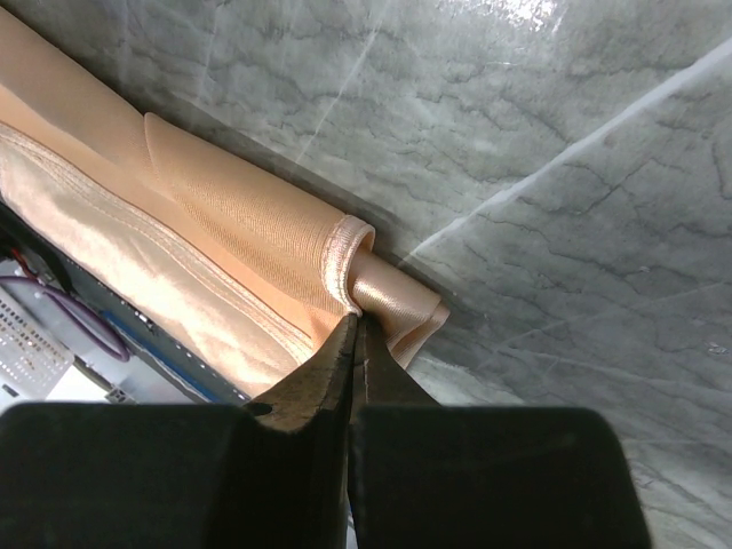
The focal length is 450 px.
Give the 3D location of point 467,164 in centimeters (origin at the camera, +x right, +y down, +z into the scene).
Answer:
(1.9, -2.2, 9.2)

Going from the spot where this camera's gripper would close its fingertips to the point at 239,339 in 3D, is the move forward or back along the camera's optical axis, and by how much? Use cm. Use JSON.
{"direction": "forward", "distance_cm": 5.6}

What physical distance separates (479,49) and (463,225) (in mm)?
38

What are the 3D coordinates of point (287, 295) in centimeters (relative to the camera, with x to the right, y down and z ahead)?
(-3.1, 0.8, 15.9)

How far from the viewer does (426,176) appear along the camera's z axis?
100 millimetres

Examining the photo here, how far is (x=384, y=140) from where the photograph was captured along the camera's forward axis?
0.329ft

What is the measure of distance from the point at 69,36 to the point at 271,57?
93 mm

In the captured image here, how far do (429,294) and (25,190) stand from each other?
0.23 m

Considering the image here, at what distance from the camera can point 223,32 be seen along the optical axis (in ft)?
0.35

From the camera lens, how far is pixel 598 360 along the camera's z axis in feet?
0.35

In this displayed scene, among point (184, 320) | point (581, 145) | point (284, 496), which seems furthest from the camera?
point (184, 320)

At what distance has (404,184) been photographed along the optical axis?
0.346 ft

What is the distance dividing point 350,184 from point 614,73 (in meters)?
0.07

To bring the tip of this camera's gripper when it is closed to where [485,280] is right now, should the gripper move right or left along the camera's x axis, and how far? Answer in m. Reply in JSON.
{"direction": "right", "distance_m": 0.032}

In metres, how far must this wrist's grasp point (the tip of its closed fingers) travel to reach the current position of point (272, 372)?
0.08

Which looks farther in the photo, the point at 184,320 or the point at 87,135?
the point at 184,320

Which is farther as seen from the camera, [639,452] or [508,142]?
[639,452]

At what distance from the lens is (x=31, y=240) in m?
0.38

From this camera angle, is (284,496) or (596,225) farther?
(596,225)

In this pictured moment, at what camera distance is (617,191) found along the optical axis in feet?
0.26

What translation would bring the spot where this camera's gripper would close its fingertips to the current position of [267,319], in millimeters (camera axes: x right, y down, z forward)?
(-38, 1, 32)

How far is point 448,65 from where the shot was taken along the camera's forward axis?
8.1cm

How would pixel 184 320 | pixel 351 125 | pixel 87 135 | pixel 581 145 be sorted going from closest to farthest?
pixel 581 145
pixel 351 125
pixel 87 135
pixel 184 320

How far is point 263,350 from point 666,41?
0.584 ft

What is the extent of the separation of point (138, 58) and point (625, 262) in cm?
14.2

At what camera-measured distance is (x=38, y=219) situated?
9.86 inches

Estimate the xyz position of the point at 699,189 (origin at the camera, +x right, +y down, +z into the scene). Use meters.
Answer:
(0.051, -0.013, 0.071)
